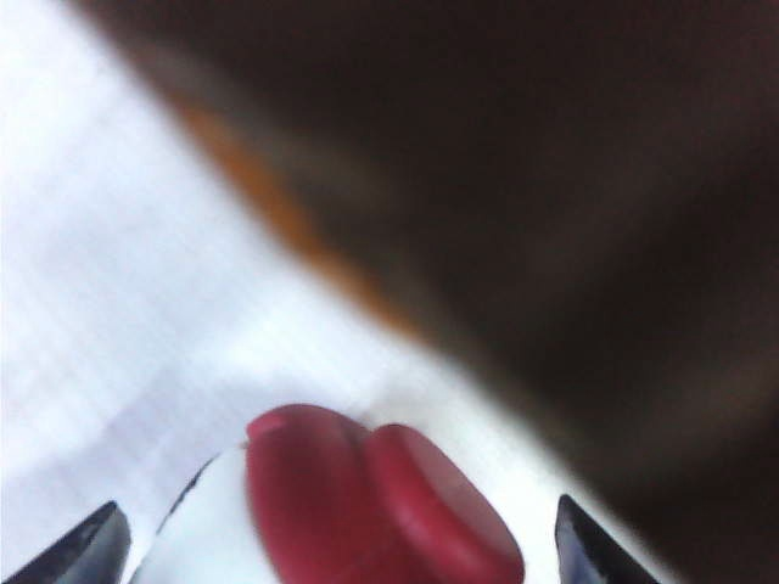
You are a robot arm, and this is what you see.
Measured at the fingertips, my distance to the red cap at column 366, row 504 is 7 mm.
